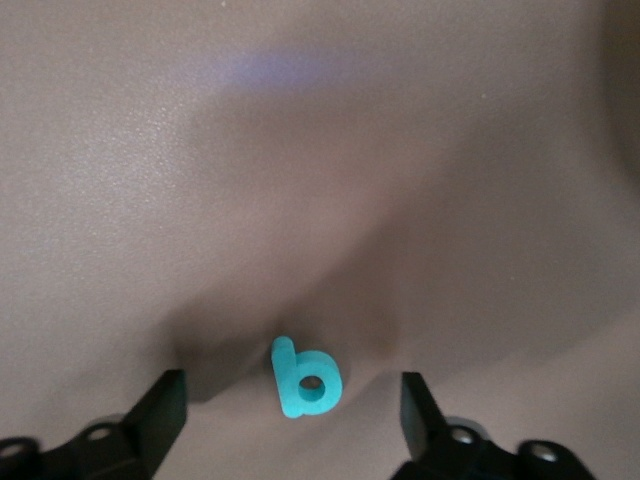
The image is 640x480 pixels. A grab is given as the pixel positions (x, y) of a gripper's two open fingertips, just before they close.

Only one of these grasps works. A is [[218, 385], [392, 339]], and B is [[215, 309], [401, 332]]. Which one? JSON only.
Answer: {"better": "A", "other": "misses"}

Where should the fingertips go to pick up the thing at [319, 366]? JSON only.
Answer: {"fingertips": [[247, 373], [366, 367]]}

